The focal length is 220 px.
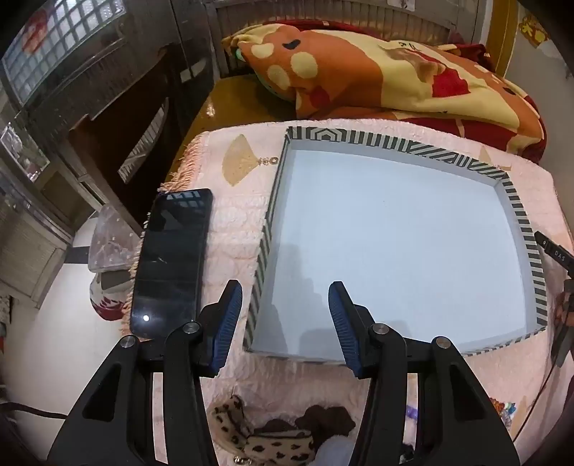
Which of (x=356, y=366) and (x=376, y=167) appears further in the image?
(x=376, y=167)

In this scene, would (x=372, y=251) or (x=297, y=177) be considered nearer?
(x=372, y=251)

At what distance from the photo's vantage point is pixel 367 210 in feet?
0.685

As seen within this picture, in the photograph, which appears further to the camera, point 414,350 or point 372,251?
point 372,251

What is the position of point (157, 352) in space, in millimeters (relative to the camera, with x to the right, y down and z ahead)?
(-48, 45, 65)

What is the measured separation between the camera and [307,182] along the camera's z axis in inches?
9.02

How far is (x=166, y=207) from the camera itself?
0.220 metres

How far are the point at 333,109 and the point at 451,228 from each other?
211 mm

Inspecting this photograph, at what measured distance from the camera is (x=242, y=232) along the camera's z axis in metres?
0.208

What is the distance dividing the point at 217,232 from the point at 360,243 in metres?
0.137

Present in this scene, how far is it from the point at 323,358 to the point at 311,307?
4.3cm

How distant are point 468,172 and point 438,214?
103 mm

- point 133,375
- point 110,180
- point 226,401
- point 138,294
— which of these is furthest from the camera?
point 110,180

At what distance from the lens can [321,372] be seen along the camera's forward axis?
14.6 centimetres

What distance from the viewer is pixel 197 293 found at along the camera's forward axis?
0.579 feet

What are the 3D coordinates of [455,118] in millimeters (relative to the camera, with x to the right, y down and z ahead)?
(277, -187, 240)

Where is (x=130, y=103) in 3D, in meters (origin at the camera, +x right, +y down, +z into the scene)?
(-0.229, -0.196, 0.227)

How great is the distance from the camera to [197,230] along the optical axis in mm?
204

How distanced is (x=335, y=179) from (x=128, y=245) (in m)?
0.587

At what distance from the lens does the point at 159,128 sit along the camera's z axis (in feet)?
1.186

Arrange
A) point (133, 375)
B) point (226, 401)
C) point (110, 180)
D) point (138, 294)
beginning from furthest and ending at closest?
1. point (110, 180)
2. point (138, 294)
3. point (226, 401)
4. point (133, 375)

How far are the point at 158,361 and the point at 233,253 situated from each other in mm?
140

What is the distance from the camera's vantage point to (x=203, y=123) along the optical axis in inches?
12.64
